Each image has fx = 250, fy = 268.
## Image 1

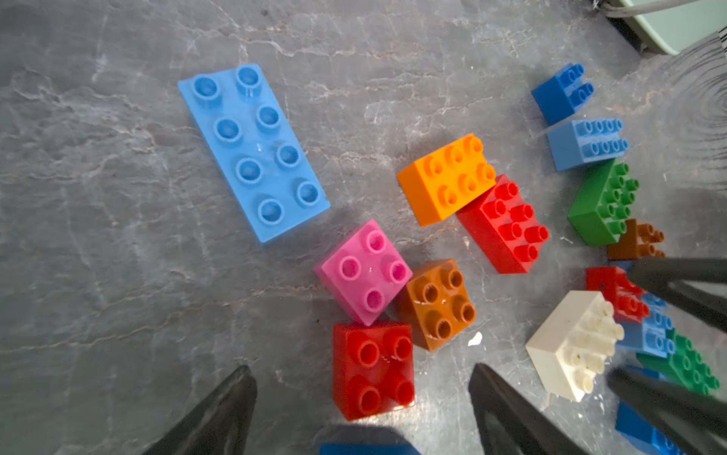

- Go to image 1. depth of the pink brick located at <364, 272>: 11.0 cm.
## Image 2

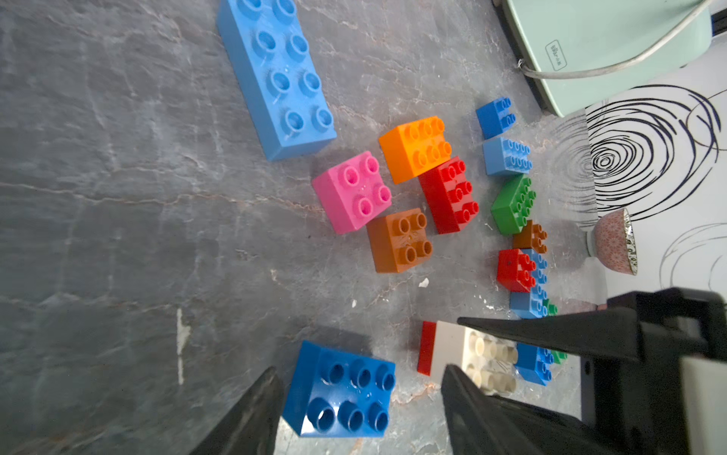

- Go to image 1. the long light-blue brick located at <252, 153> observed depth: 9.9 cm.
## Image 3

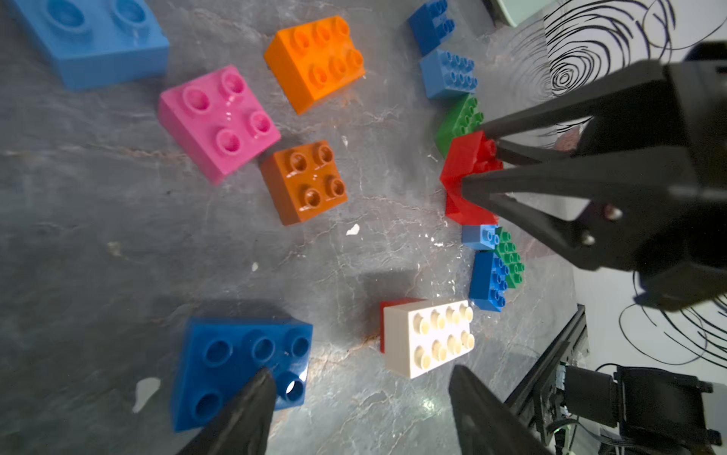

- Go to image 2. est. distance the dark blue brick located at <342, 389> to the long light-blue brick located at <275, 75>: 13.1 cm.
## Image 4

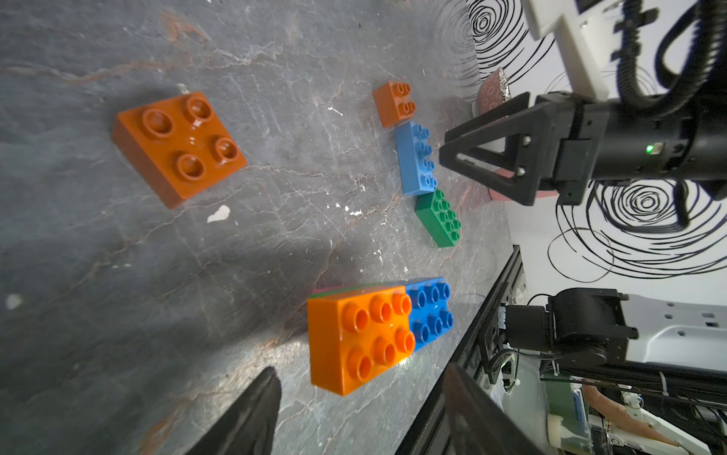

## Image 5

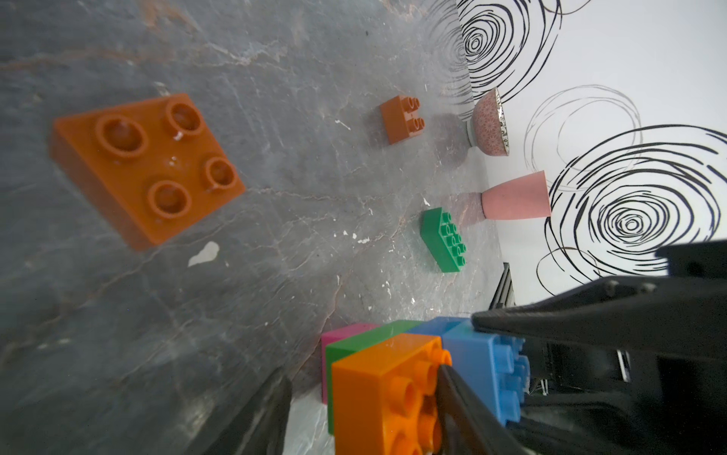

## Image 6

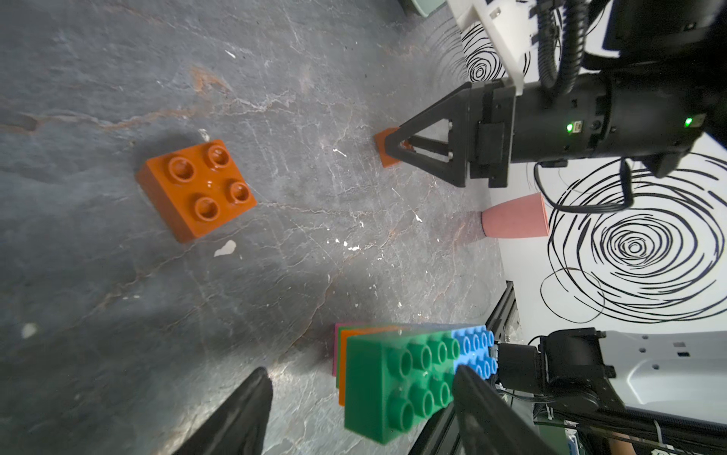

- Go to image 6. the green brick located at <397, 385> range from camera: 9.6 cm.
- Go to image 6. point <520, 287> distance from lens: 64.8 cm.
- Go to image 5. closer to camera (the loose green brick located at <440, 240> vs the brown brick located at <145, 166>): The brown brick.
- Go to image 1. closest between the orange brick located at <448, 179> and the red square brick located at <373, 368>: The red square brick.
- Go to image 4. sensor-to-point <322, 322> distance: 9.8 cm.
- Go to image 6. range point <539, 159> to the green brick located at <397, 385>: 19.4 cm.
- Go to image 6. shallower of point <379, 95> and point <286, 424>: Point <286, 424>.
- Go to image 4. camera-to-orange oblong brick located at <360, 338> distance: 9.9 cm.
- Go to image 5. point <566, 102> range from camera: 53.8 cm.
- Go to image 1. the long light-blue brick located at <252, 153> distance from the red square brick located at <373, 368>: 9.4 cm.
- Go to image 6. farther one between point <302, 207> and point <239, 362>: Point <302, 207>.
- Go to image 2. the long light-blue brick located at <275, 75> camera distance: 10.8 cm.
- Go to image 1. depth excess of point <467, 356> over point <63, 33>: 4.8 cm.
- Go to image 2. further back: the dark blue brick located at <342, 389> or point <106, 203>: The dark blue brick located at <342, 389>.
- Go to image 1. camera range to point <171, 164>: 10.5 cm.
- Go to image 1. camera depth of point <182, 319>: 9.8 cm.
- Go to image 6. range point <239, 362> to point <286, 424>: 4.5 cm.
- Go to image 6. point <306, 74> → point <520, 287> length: 68.6 cm.
